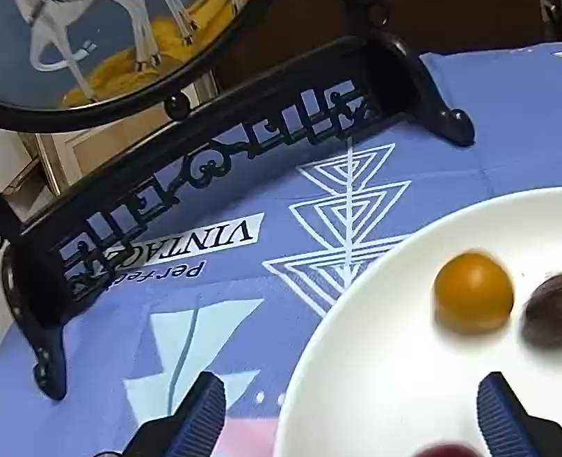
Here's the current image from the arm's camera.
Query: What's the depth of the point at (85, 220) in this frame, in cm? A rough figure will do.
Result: 31 cm
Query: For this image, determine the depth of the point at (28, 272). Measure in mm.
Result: 295 mm
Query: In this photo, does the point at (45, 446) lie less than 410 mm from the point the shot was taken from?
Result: Yes
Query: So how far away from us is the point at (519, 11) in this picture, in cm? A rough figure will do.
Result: 82 cm
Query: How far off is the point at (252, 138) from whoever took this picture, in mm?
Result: 335 mm
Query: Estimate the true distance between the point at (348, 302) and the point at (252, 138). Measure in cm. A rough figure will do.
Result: 19 cm
